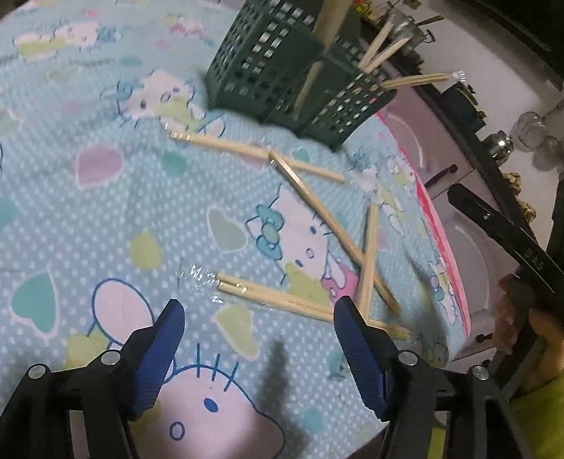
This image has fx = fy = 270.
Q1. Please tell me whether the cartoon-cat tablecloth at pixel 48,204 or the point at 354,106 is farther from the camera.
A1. The point at 354,106.

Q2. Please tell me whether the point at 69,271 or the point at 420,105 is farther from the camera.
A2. The point at 420,105.

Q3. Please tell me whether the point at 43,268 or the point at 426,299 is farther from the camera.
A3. The point at 426,299.

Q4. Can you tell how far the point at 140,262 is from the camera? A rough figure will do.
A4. Around 12cm.

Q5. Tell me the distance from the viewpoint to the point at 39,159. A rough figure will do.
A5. Around 11cm.

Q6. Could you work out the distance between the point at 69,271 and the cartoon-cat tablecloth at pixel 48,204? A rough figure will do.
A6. Around 4cm.

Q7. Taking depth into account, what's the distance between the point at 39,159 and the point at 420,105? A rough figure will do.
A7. Around 82cm.

